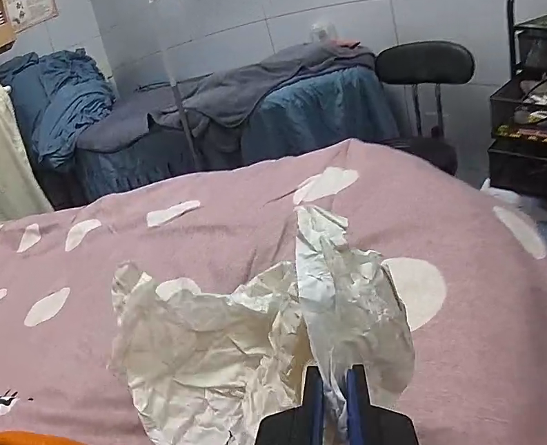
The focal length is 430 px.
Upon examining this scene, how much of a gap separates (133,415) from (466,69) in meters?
1.141

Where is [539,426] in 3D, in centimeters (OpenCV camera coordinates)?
(14.3, 10.9, 17.8)

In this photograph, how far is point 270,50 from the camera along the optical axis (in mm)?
1712

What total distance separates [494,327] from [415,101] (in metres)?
1.161

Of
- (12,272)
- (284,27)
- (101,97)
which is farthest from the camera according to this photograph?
(101,97)

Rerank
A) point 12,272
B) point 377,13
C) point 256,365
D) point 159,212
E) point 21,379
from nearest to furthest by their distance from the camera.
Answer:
1. point 256,365
2. point 21,379
3. point 159,212
4. point 12,272
5. point 377,13

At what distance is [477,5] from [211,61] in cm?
134.7

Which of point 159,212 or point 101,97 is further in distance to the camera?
point 101,97

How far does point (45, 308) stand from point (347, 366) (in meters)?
0.437

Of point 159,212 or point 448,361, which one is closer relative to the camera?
point 448,361

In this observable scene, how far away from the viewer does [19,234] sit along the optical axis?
0.733m

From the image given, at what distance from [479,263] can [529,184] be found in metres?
0.395

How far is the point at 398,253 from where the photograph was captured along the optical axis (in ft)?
0.957

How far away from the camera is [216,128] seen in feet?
3.276

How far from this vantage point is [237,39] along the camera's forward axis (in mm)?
1808

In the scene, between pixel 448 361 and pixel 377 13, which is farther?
pixel 377 13

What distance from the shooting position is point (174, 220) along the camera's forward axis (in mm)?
471

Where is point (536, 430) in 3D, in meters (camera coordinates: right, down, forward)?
(0.138, 0.108, 0.174)

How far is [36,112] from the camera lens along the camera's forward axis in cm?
215.2

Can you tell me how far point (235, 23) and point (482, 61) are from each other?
1.113 m

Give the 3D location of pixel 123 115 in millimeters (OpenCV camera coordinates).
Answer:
(-650, -464, 1709)

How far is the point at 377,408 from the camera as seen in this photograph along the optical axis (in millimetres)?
94

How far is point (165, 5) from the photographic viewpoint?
2060mm
